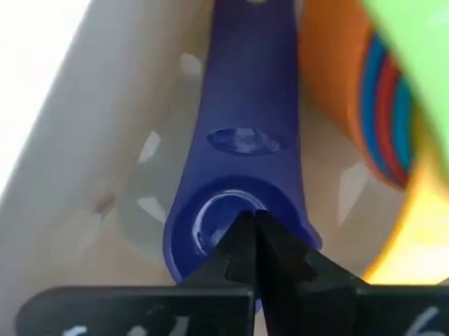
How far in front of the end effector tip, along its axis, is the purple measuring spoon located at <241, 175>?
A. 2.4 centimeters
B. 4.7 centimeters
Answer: A.
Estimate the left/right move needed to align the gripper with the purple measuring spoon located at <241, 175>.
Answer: left: 0.5 centimeters
